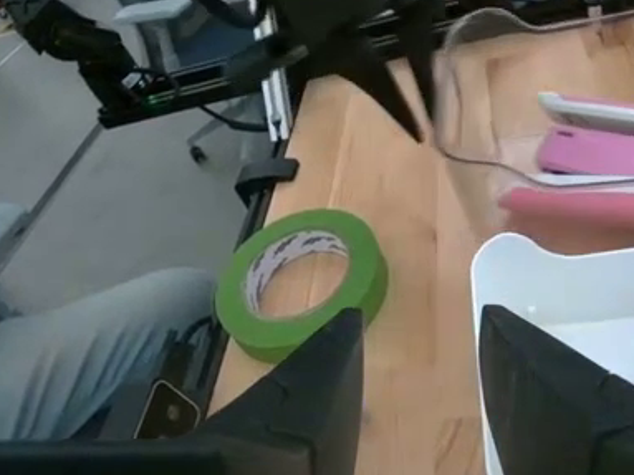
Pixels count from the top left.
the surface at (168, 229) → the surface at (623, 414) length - 2.099 m
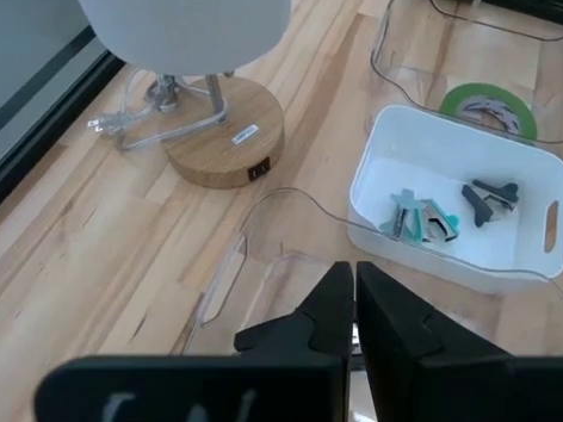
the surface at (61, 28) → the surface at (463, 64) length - 1.673 m
